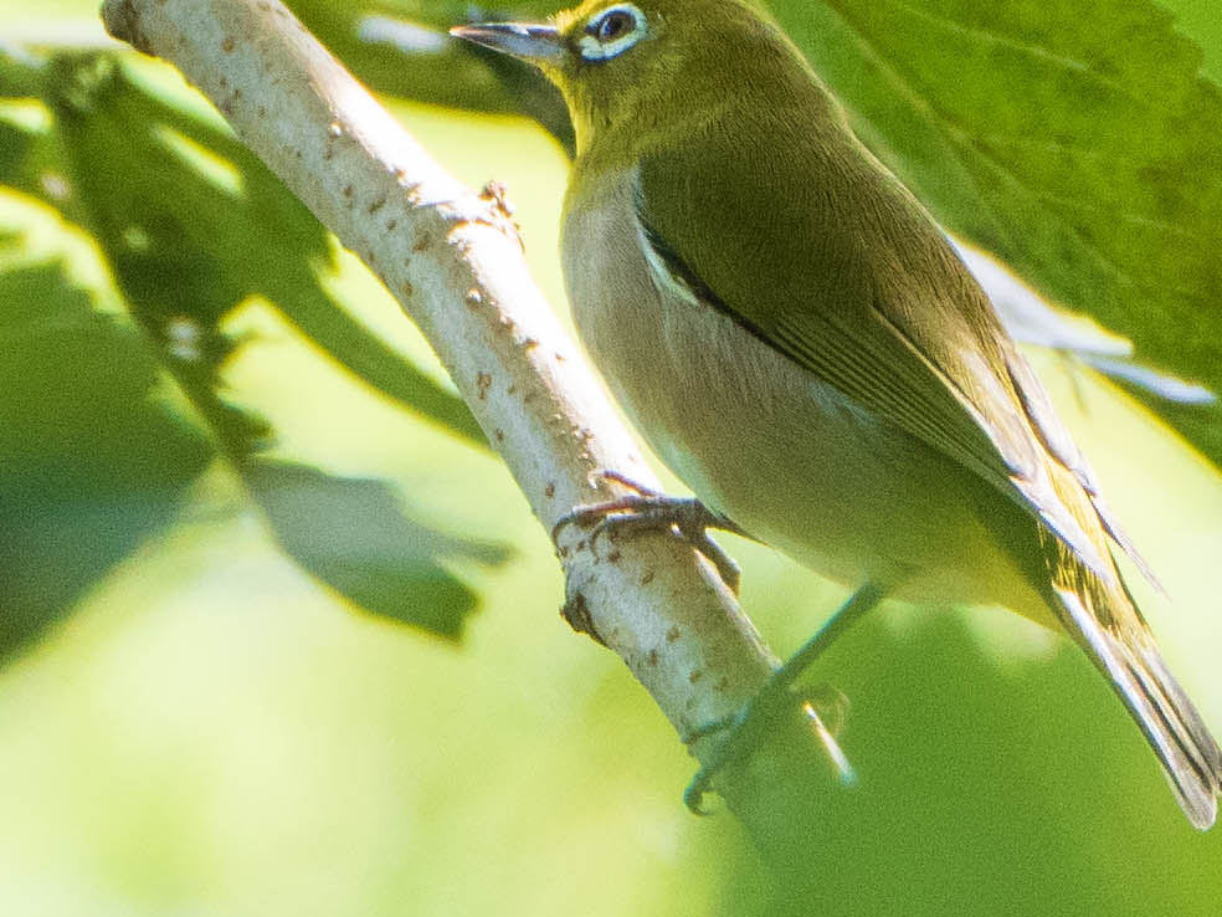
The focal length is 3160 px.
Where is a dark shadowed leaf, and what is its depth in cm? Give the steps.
Pixel: (198, 343)
Endpoints: (81, 65), (452, 635)
Apparent size = √((452 - 81)² + (635 - 65)²) = 680 px
Real size ≈ 6.3 cm
Distance from the camera = focal length × real size / apparent size = 3160 × 6.3 / 680 = 29.3 cm
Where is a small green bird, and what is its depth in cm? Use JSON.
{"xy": [822, 351], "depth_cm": 32.4}
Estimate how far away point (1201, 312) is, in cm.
26.0
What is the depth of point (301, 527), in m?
0.29
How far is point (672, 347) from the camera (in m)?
0.33
